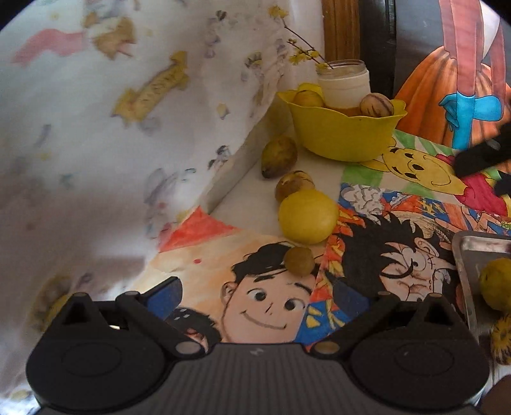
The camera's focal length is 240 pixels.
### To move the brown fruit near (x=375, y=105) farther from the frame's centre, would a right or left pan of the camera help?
left

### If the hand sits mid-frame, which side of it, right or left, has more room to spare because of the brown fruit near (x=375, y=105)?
left

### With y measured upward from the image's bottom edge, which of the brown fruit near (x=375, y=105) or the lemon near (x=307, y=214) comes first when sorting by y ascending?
the lemon

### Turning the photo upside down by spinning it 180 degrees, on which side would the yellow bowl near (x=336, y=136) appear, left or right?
left

